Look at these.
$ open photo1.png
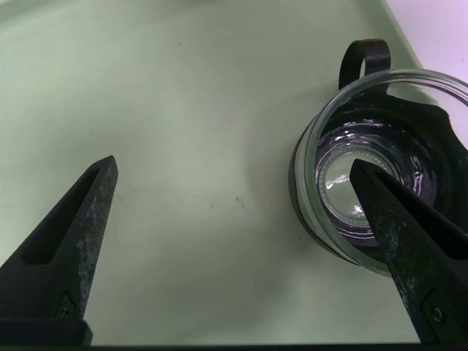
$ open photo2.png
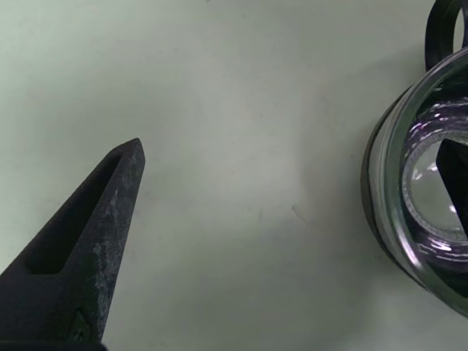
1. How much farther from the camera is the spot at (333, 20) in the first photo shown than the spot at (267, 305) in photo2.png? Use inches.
1.3 inches
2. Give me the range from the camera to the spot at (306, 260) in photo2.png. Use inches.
5.8 inches
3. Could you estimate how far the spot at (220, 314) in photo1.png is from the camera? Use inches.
6.1 inches
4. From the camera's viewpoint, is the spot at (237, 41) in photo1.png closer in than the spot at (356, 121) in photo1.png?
no
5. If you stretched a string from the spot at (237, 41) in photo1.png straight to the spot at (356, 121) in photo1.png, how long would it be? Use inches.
3.2 inches
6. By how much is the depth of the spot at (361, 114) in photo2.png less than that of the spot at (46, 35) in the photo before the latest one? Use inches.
1.0 inches
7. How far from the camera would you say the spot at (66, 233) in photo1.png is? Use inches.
3.1 inches
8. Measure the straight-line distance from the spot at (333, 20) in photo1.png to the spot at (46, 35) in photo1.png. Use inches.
6.6 inches
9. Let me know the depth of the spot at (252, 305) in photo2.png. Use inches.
5.8 inches
